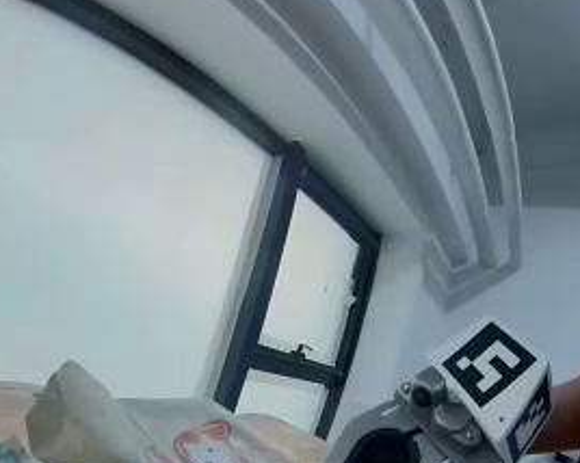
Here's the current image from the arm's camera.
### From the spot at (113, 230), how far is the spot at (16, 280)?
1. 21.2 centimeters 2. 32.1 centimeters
2

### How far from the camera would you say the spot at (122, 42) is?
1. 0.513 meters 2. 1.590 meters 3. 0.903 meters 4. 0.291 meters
3

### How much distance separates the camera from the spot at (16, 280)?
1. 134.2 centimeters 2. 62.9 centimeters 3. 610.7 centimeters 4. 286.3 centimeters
2

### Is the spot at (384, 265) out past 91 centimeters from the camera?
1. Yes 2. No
1

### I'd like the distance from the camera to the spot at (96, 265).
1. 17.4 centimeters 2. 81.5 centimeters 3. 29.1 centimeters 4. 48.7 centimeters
2

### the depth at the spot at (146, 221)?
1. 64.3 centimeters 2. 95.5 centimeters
2

